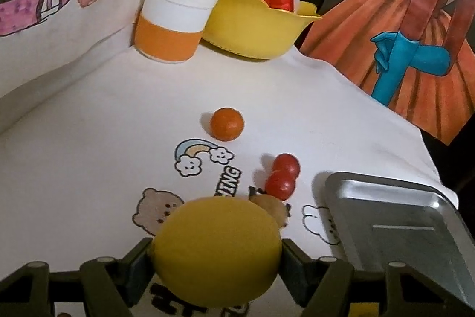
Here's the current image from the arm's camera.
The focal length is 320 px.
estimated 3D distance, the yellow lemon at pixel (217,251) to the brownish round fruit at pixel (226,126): 6.4 inches
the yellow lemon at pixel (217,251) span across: 2.1 inches
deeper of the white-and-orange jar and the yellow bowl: the yellow bowl
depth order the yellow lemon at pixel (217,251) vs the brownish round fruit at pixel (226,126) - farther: the brownish round fruit
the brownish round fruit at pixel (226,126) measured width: 1.2 inches
